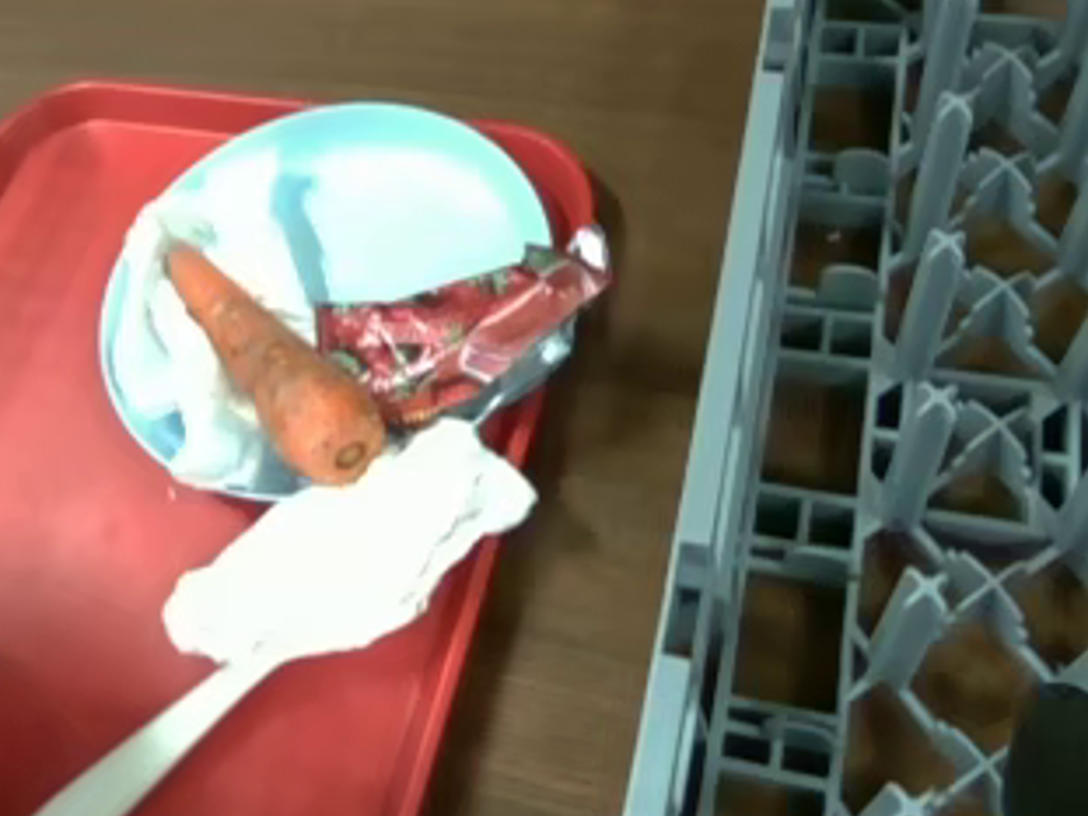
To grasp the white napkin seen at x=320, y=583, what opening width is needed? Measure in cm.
Around 5cm.
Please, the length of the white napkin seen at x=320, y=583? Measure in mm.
Around 127mm.
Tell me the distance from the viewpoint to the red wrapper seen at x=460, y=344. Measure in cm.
Around 40cm.
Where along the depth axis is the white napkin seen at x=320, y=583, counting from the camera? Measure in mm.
Around 375mm.
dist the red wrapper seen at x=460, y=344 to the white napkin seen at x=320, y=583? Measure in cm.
Around 9cm.
